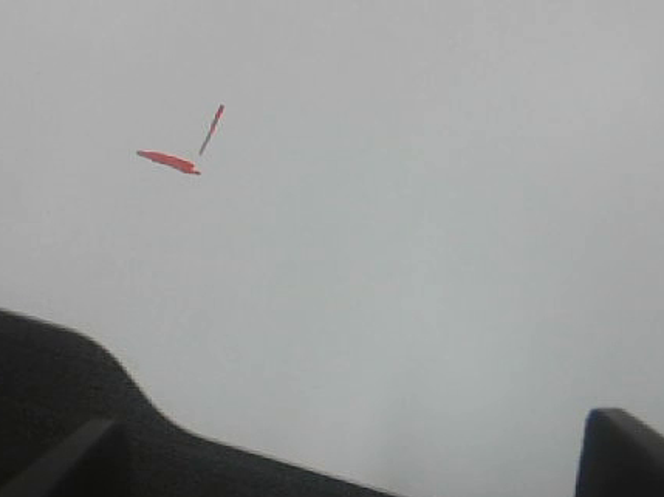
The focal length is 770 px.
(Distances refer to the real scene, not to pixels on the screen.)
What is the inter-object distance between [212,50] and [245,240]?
0.278ft

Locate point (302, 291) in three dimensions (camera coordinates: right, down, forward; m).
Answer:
(-0.012, 0.017, 0.307)

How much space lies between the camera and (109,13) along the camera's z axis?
0.336m

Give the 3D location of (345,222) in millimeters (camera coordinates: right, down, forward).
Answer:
(6, -11, 314)

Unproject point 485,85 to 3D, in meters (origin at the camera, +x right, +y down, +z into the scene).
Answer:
(0.065, -0.069, 0.330)

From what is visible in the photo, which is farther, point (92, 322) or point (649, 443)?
point (92, 322)

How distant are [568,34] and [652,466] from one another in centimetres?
27.6

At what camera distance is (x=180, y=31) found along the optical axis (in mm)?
334

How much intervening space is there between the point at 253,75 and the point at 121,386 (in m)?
0.138

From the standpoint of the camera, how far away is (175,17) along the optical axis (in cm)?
33.6

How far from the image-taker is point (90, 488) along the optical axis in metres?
0.102

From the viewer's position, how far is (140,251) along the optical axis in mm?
310

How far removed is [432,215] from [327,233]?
0.044 meters

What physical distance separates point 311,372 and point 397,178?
3.41 inches

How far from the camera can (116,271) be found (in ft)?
1.010

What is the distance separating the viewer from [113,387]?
0.987ft

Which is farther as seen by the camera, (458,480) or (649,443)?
(458,480)

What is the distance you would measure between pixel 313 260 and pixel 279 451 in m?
0.075

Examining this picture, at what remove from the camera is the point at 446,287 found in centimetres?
30.8

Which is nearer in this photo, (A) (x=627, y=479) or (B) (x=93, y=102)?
(A) (x=627, y=479)

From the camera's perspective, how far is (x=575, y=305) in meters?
0.307
